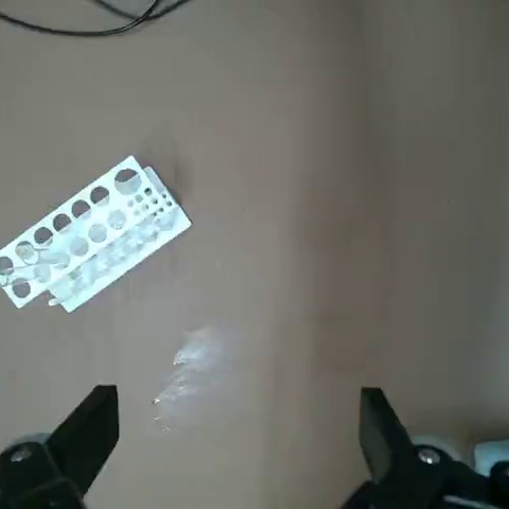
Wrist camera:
How far is the white perforated plastic rack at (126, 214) from the fingertips, broken down into sideways, up-down and forward-back (centimeters)? -> 16.0 cm to the left, 6.2 cm up, 33.8 cm forward
